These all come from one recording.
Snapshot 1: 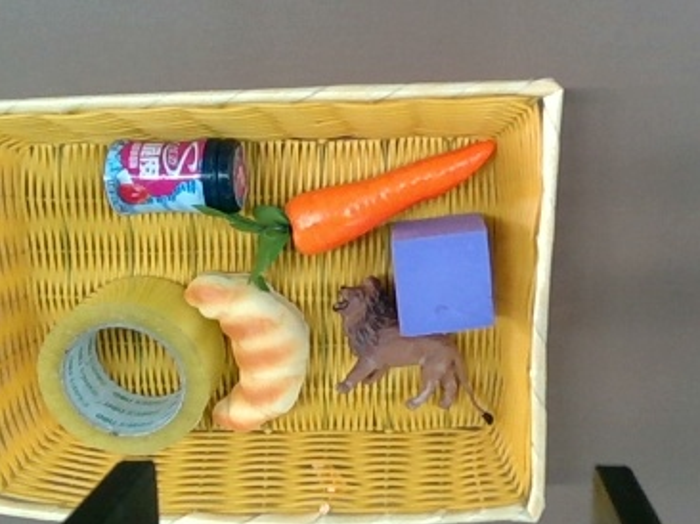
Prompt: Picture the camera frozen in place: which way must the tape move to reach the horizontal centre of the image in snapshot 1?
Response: Right

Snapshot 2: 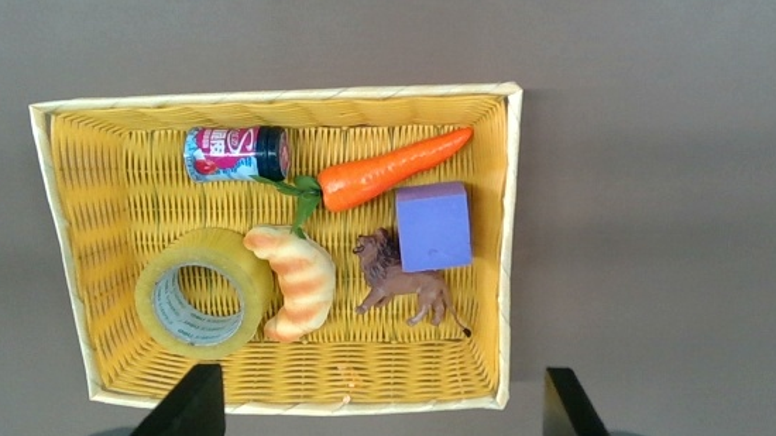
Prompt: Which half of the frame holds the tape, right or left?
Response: Left

